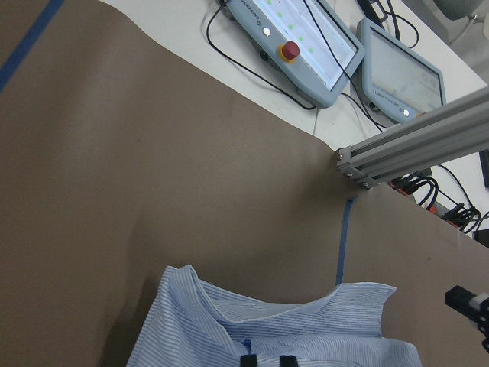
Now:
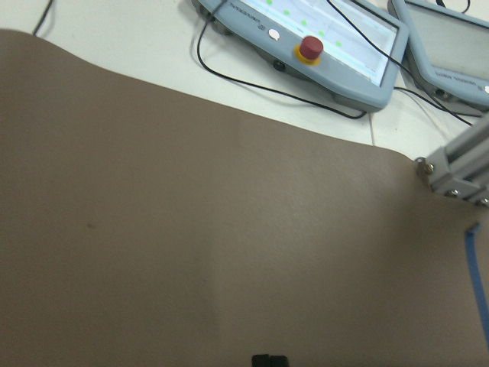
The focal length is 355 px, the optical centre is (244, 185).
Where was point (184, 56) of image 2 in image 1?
[195, 28]
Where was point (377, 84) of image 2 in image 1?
[329, 88]
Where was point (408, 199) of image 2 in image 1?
[321, 172]
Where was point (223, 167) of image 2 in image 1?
[219, 125]
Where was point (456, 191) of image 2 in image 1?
[350, 174]
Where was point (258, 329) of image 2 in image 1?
[222, 218]
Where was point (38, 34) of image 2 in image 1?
out of view
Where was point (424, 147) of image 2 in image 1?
[348, 141]
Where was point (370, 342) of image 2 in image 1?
[278, 240]
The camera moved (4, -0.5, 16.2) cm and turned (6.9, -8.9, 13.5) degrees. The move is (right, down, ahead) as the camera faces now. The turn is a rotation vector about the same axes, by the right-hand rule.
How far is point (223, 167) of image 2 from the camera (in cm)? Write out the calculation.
In image 1: (219, 125)
Lens distortion: small
With the camera's turn undone = (219, 125) rotated by (-6.9, 8.9, -13.5) degrees = (266, 169)
Parallax in x = 266 − 223 = 43 px
Pixels from centre = 266 − 244 = 22 px
Depth = (focal length × move right − pixels from centre × move ahead) ÷ parallax = (355 × 4 − 22 × 16.2) ÷ 43 = (1420 − 356.4) ÷ 43 = 1063.6 ÷ 43 = 24.7 cm
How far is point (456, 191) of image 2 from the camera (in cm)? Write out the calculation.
In image 1: (350, 174)
Lens distortion: small
With the camera's turn undone = (350, 174) rotated by (-6.9, 8.9, -13.5) degrees = (412, 184)
Parallax in x = 412 − 456 = -44 px
Pixels from centre = 412 − 244 = 168 px
Depth = (focal length × move right − pixels from centre × move ahead) ÷ parallax = (355 × 4 − 168 × 16.2) ÷ (-44) = (1420 − 2721.6) ÷ (-44) = -1301.6 ÷ (-44) = 29.6 cm
